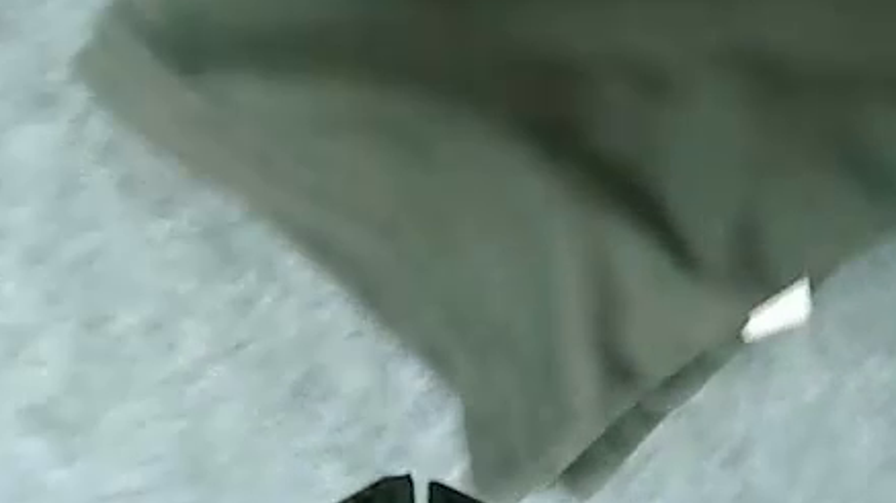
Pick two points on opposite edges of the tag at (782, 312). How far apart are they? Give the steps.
True size ~ 1.8 cm
Edges: (740, 337), (811, 295)
Size in pixels = sqrt((811 - 740)**2 + (337 - 295)**2) = 82 px
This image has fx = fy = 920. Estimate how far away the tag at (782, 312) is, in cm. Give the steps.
Distance = focal length * true size / size in pixels = 920 * 1.8 / 82 = 20.2 cm
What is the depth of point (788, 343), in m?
0.213
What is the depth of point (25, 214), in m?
0.227
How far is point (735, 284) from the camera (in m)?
0.211
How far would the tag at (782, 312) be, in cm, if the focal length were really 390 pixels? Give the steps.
Distance = focal length * true size / size in pixels = 390 * 1.8 / 82 = 8.6 cm
